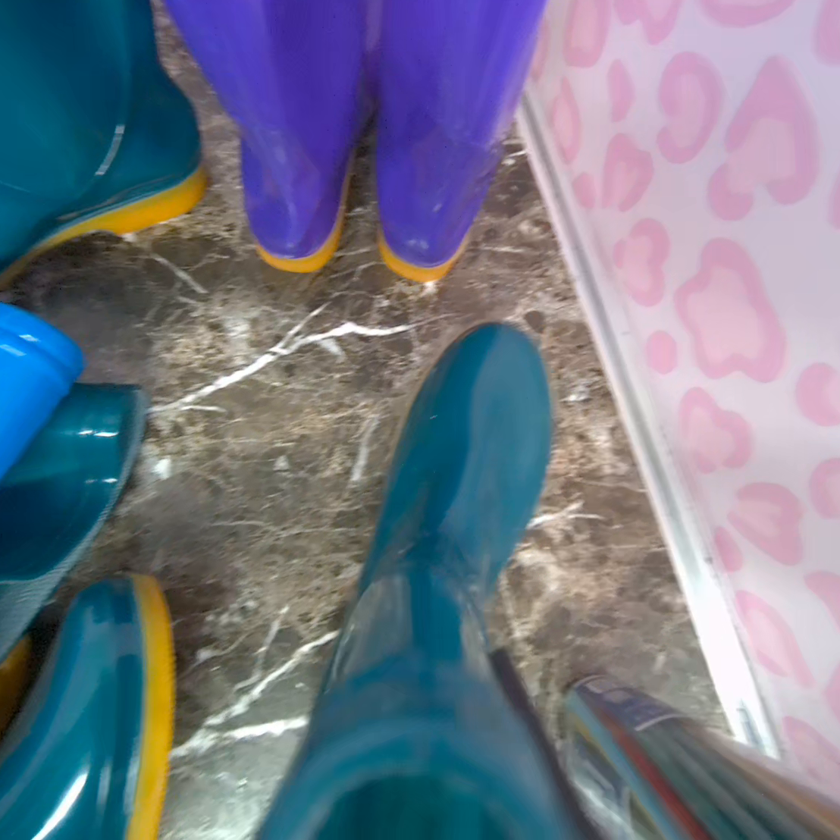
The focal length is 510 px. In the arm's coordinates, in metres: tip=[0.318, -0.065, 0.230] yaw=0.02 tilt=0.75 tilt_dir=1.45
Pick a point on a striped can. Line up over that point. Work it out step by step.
Striped can: at (647, 742)
Going straight down, the gripper lands at: (376, 583)
Gap right in the picture ≈ 0.125 m
Gap up in the picture ≈ -0.061 m
Picture right, in the arm's axes = (cos(yaw), sin(yaw)) = (cos(0.02), sin(0.02)) = (1.000, 0.020)
Picture up, in the arm's axes = (-sin(yaw), cos(yaw)) = (-0.020, 1.000)
Move = gap right × picture right + gap up × picture up = 0.125 × (1.000, 0.020) + (-0.061) × (-0.020, 1.000) = (0.126, -0.058) m
Goal = tip + move = (0.318, -0.065) + (0.126, -0.058) = (0.444, -0.123) m
Distance to move = √(0.126² + (-0.058)²) = 0.139 m
Lined up before moving (within 0.02 m)? 0.139 ≥ 0.02, so no
